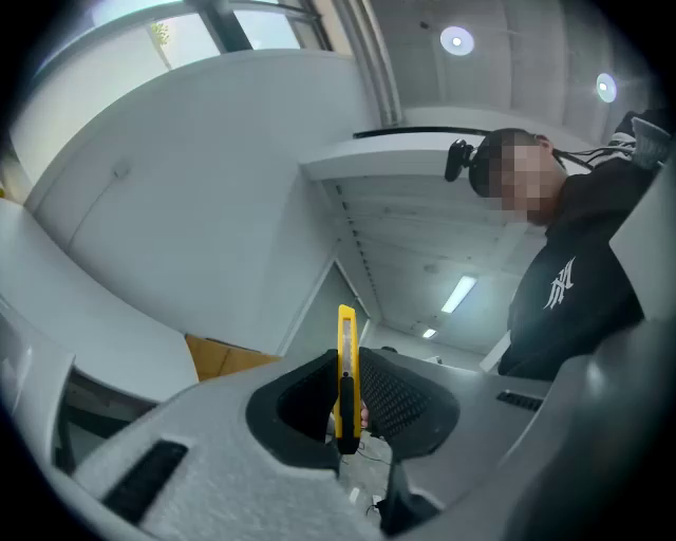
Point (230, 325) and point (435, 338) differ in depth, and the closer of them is point (230, 325).
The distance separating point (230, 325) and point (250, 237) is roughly 0.78m.
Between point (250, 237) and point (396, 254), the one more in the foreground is point (250, 237).
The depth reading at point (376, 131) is 1.90m.
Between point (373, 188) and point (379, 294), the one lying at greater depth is point (379, 294).
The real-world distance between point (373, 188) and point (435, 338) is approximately 4.92m.
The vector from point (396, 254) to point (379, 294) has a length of 1.61m.
